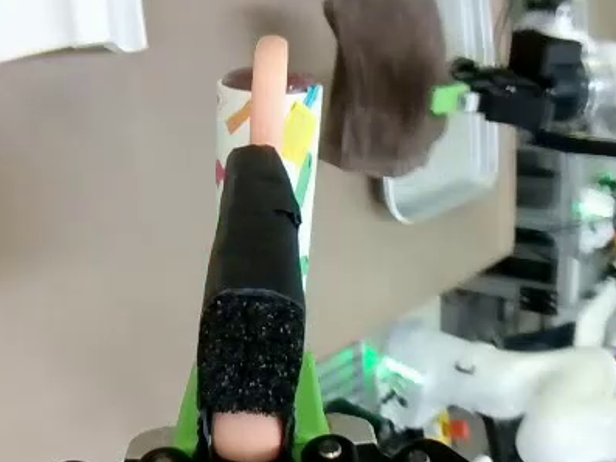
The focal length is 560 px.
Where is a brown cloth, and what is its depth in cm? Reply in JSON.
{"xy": [380, 132], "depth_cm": 44.3}
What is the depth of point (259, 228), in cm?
12.3
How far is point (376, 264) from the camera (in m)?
0.692
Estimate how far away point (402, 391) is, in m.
0.936
